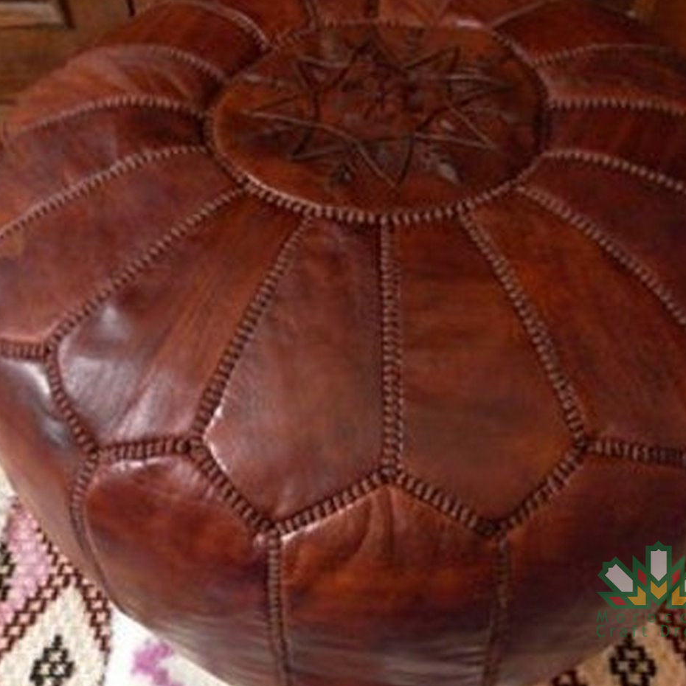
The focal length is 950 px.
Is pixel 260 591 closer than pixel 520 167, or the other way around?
pixel 260 591

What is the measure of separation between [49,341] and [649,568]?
490 mm

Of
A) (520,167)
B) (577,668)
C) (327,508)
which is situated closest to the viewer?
(327,508)

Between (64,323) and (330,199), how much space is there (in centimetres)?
23

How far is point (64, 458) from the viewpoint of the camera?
72 cm

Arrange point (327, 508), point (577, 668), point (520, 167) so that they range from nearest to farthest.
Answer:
point (327, 508) < point (520, 167) < point (577, 668)

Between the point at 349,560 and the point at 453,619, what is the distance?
87 mm

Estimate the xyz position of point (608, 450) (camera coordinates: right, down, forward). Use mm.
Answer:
(190, 77, 674)

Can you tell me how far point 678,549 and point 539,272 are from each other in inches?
9.4

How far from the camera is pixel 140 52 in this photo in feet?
3.03

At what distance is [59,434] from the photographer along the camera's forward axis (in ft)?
2.35

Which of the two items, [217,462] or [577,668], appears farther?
[577,668]

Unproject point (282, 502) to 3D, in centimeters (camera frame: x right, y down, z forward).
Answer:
(-4, 11, 66)

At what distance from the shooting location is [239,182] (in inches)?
31.2

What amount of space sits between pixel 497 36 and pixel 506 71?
0.07 meters

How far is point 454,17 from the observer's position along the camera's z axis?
0.97 meters

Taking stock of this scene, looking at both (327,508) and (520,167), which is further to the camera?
(520,167)

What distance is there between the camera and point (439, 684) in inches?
28.7

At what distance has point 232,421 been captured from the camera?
0.67 metres

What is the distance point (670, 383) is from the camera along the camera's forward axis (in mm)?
702

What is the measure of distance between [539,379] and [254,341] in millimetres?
210

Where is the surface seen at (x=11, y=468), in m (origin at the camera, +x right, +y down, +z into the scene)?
(-0.28, 0.11, 0.80)

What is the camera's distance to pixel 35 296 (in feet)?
2.47
